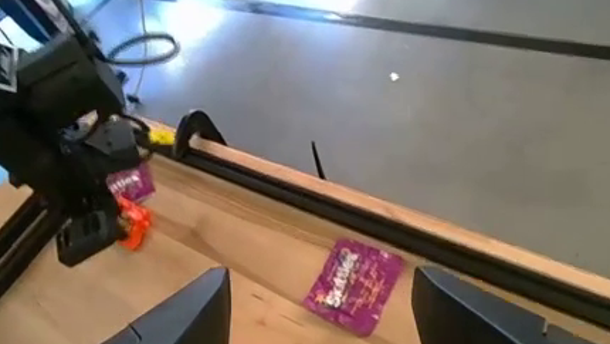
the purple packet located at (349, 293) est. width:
70 mm
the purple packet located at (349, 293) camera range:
443 mm
